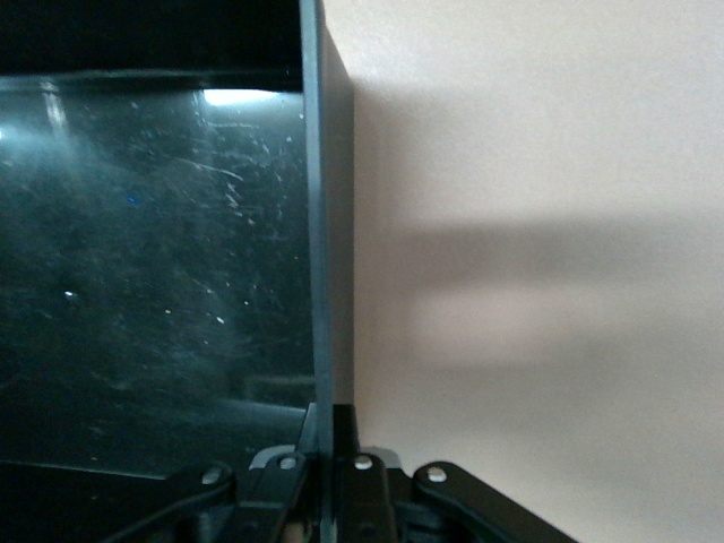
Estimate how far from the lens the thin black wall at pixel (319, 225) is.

109 millimeters.

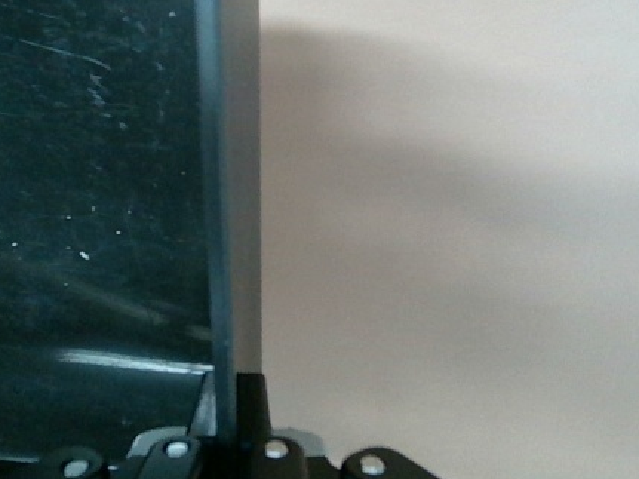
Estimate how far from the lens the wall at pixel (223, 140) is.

110 millimeters.

